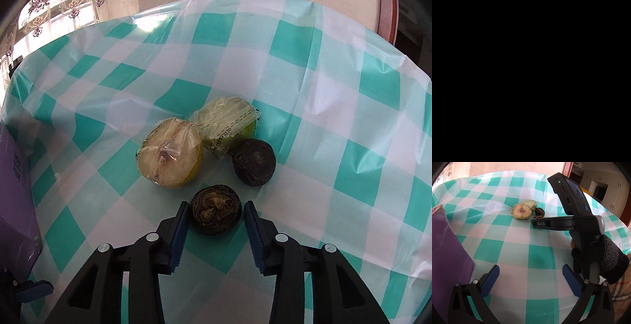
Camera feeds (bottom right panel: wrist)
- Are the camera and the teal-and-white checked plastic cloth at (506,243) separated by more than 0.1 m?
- yes
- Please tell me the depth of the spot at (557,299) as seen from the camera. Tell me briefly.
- The depth is 0.102 m.
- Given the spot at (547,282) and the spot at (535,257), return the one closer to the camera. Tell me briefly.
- It looks like the spot at (547,282) is nearer.
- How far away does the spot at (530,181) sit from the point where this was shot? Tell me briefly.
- It's 0.257 m away.
